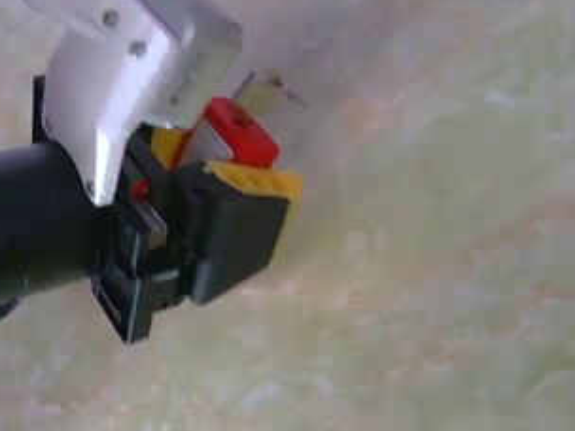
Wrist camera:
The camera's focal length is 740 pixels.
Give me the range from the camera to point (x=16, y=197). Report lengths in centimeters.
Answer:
24.6 centimeters
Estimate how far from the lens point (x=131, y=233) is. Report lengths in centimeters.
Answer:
25.7 centimeters
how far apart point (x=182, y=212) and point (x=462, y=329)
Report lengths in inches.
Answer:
4.7 inches
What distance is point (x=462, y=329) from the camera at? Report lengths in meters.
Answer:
0.300 meters
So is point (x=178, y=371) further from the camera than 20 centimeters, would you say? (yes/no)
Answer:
Yes
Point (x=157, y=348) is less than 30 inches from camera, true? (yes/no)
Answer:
Yes
